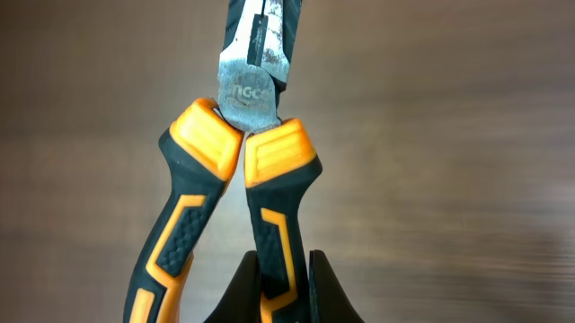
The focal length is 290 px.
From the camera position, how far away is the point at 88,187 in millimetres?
283

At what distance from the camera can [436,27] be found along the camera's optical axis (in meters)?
0.232

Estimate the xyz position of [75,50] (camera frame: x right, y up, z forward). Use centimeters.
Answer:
(-21.9, 11.5, 29.6)

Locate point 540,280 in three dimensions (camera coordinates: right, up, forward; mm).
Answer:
(182, -85, 208)

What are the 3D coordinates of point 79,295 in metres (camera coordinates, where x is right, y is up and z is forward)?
(-0.201, -0.128, 0.277)

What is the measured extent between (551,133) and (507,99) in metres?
0.039

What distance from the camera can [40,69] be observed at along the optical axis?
302mm

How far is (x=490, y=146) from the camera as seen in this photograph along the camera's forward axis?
8.66 inches

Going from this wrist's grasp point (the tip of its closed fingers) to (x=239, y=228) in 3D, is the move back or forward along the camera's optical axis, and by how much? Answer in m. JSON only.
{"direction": "forward", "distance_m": 0.157}

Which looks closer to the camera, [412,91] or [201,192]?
[201,192]

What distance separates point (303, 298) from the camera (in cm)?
7.8

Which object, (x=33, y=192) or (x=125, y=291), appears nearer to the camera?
(x=125, y=291)

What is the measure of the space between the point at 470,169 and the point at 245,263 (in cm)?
20.7

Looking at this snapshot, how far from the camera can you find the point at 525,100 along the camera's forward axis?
0.217m

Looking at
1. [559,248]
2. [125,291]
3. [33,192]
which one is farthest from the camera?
[33,192]

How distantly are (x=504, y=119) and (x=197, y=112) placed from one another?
238 millimetres

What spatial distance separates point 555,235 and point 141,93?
0.361 metres

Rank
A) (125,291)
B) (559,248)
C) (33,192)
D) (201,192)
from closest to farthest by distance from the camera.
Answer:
(201,192) < (559,248) < (125,291) < (33,192)

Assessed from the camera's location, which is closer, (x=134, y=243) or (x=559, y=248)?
(x=559, y=248)

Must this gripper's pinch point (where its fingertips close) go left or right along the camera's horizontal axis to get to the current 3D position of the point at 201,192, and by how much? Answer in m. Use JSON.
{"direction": "left", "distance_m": 0.021}

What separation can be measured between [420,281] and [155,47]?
12.25 inches

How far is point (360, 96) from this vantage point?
240 mm

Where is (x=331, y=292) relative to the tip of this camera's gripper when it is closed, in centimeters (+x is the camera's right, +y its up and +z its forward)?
(1.1, 0.4, -3.0)

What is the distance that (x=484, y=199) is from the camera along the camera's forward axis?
0.717 feet

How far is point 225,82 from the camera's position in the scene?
2.93 inches

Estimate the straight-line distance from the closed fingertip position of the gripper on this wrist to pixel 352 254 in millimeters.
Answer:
153

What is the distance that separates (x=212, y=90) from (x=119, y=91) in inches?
3.87
